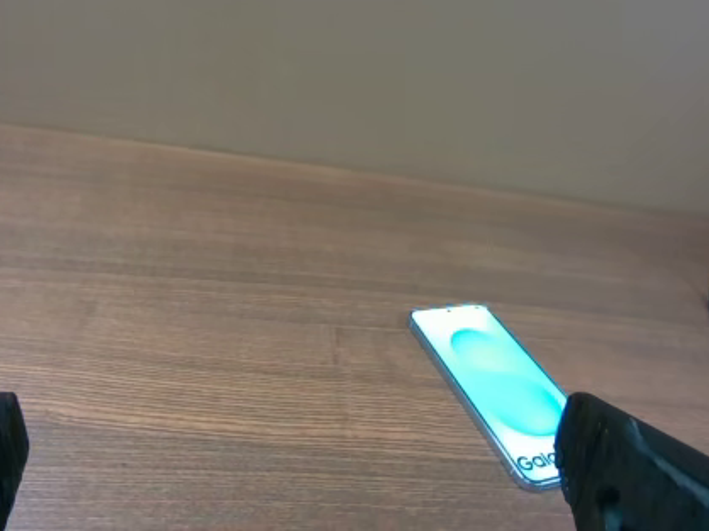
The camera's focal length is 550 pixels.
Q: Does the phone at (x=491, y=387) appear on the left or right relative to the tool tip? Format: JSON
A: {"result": "right"}
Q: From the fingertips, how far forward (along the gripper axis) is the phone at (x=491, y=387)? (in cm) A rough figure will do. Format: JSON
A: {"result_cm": 20}
